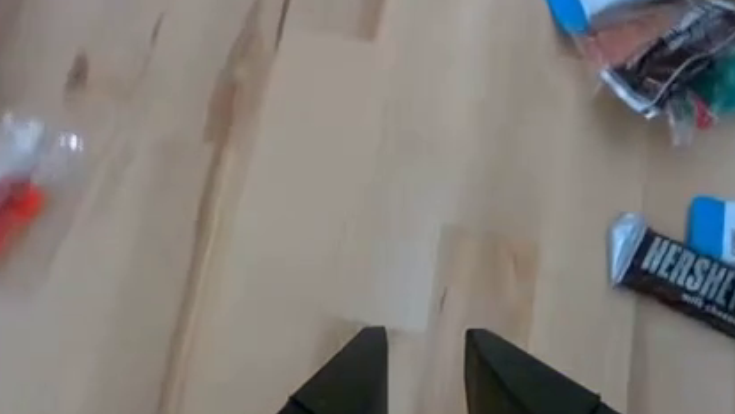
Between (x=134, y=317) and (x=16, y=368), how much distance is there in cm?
4.9

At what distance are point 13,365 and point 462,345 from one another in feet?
0.589

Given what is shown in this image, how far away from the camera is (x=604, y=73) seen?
26.0cm

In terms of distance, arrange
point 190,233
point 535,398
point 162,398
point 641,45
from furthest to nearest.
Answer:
point 641,45
point 190,233
point 162,398
point 535,398

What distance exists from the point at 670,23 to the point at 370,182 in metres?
0.156

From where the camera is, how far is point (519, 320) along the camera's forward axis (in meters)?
0.237

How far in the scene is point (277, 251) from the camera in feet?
0.793

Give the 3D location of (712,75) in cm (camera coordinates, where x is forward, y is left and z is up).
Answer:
(25.5, -15.2, 5.8)

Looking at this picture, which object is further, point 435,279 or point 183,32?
point 183,32

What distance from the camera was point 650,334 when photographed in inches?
9.34

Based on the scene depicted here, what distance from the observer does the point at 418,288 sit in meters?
0.239

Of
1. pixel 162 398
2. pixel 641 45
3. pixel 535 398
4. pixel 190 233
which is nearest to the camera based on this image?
pixel 535 398

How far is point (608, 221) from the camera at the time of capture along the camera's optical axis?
0.252 meters

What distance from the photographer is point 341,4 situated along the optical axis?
0.912ft

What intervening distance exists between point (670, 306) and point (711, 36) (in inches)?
4.69

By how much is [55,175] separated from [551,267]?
21.5 cm

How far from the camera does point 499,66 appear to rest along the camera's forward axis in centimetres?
27.2

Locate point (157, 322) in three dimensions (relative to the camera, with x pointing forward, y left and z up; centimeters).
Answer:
(23.1, 8.5, -4.7)

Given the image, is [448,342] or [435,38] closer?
[448,342]

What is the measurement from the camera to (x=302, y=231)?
24.5 cm

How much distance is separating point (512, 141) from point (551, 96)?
0.098 feet

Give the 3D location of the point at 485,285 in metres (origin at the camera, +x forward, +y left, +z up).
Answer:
(0.241, -0.050, -0.033)
